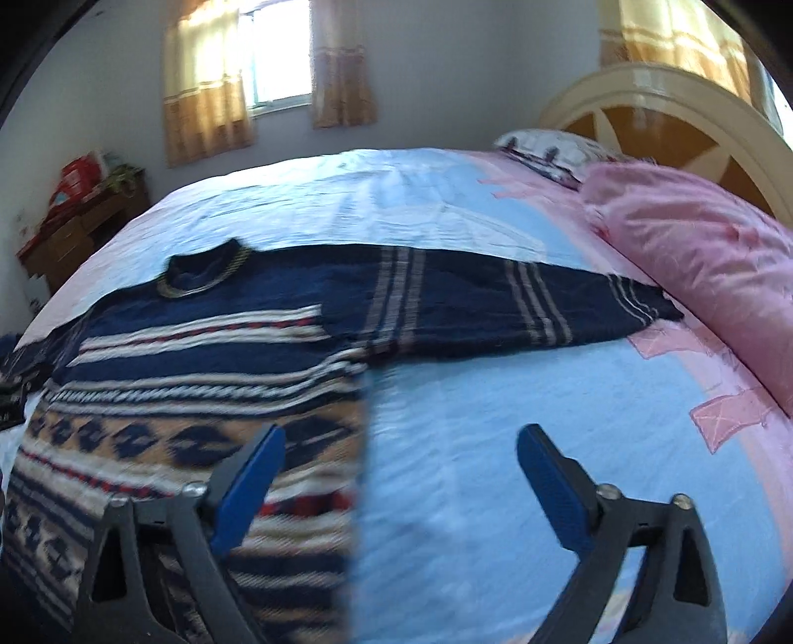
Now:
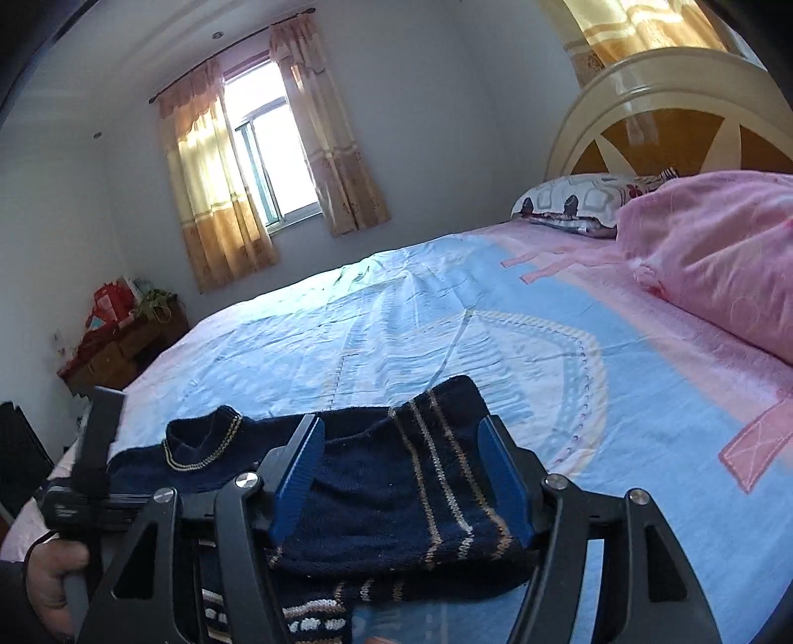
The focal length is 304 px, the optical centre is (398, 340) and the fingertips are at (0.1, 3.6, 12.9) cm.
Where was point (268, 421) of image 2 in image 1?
[276, 250]
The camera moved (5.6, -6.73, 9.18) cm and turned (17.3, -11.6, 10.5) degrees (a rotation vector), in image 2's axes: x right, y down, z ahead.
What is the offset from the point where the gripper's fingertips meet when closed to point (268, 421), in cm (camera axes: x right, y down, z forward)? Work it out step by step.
In image 1: (276, 250)
Lens distortion: small
Without the rotation = (276, 250) rotated by (-17.3, 11.6, -10.5) degrees = (341, 363)
Shift in x = 341 - 268 = 73 px
Pixels from centre = 341 - 398 = -57 px
Depth = (focal length * move right - pixels from centre * move ahead) / shift = (304 * 5.6 - (-57) * 9.18) / 73 = (1702.4 - (-523.26)) / 73 = 2225.66 / 73 = 30.5 cm
Right of the camera: about -14.4 cm
Down from the camera: about 8.9 cm
From the fingertips = (right, down, depth) - fingertips = (-14.4, 8.9, 30.5) - (0.1, 3.6, 12.9) = (-14.5, 5.3, 17.6) cm
Is that point where the fingertips would close? no
